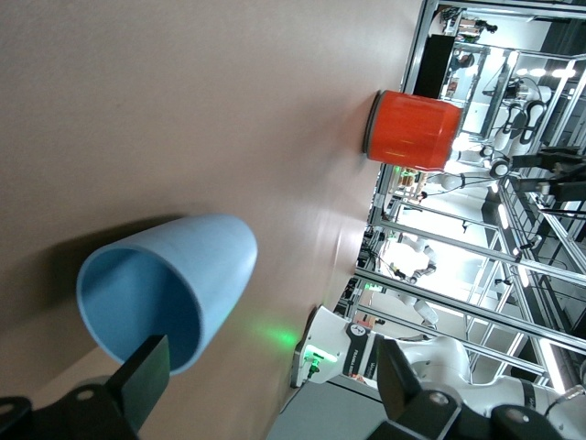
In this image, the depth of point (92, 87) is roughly 7 inches.
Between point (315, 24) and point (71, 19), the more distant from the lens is point (315, 24).
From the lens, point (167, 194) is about 10 inches away.
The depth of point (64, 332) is 8 inches.
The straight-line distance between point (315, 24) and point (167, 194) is 11 inches.
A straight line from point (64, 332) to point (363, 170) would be 36 inches long.
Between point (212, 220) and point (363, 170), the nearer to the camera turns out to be point (212, 220).
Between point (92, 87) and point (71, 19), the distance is 1 inch.
